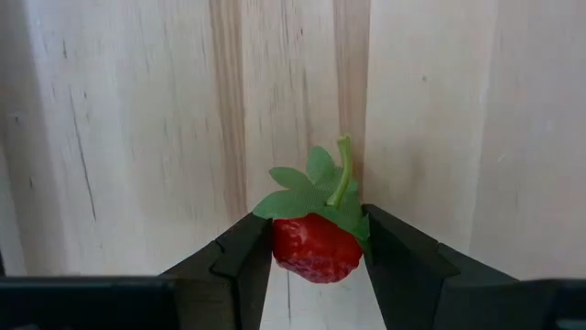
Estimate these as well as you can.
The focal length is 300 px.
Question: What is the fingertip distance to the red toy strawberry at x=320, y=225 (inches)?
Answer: 0.7 inches.

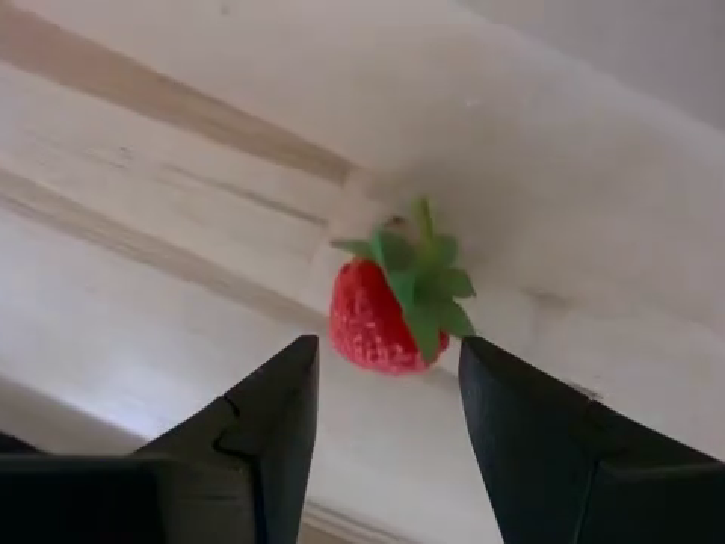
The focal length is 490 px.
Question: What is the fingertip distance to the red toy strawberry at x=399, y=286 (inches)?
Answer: 0.8 inches.

